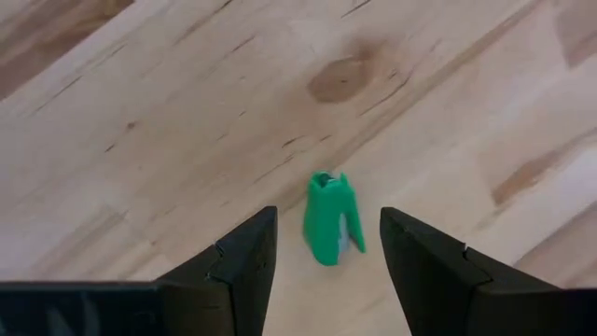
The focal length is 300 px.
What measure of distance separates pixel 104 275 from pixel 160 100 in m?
0.082

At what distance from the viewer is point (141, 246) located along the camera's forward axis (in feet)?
0.431

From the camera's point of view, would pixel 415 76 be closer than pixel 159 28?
No

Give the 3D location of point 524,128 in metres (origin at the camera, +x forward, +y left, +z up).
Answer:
(0.161, -0.121, 0.023)

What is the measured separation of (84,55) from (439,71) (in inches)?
5.70

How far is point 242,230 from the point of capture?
0.083m

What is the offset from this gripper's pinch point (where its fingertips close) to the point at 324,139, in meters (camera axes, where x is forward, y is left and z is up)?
(0.027, 0.000, 0.033)

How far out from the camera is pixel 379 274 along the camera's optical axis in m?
0.169

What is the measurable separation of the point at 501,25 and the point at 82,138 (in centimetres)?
18.6

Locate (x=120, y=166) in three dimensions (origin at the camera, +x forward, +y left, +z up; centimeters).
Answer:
(11.9, 7.2, 0.2)

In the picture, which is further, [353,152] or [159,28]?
[353,152]

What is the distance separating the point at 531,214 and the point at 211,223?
187 mm

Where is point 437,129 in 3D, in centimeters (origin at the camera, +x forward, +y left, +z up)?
(14.8, -6.7, 2.1)

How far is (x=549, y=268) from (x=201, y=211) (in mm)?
229

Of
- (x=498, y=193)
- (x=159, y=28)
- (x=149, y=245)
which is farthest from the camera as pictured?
(x=498, y=193)

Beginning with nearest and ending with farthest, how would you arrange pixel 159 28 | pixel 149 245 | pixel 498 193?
pixel 159 28 < pixel 149 245 < pixel 498 193

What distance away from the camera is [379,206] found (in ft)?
0.506

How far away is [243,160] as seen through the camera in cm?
13.0

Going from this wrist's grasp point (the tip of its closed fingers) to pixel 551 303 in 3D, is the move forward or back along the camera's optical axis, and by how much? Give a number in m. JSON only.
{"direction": "back", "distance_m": 0.069}

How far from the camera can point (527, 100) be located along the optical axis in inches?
6.14

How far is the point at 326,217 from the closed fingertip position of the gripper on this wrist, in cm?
2.2

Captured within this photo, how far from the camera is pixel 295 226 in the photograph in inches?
5.75

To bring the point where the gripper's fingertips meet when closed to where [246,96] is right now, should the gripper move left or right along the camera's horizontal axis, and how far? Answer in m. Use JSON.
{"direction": "left", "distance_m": 0.032}

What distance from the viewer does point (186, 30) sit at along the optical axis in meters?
0.110

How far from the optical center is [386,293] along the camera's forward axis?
174mm

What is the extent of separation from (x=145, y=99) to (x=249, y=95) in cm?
3.9
